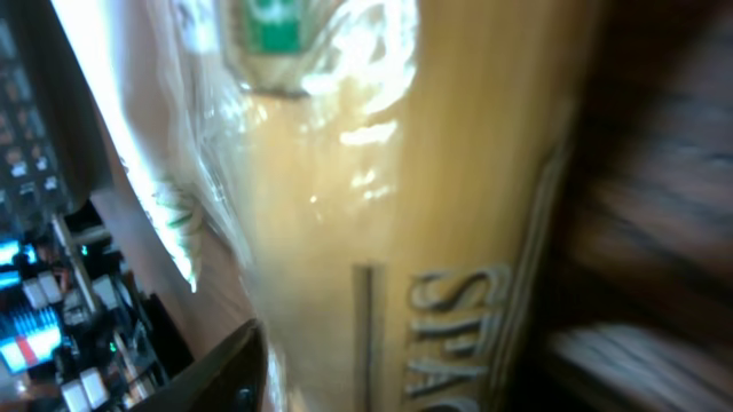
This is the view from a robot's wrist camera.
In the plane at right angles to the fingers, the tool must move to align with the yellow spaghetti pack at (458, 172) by two centimetres to the right and five centimetres up.
